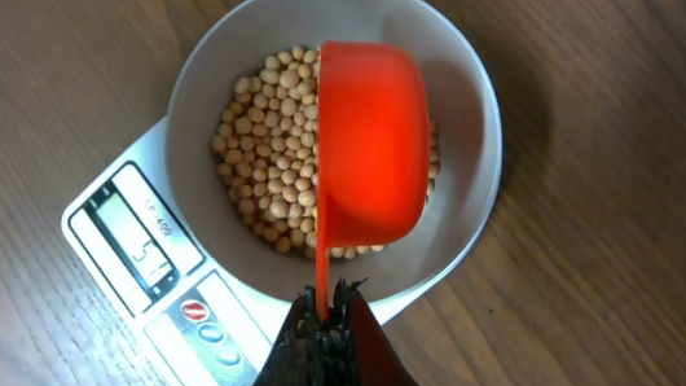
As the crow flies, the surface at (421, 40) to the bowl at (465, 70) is 21 mm.
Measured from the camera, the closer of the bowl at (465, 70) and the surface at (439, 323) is the bowl at (465, 70).
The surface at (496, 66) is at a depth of 229 mm.
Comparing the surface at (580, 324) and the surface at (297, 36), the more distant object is the surface at (580, 324).
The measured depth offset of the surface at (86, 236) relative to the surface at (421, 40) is 63 mm.
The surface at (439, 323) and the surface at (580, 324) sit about 72 mm from each other.
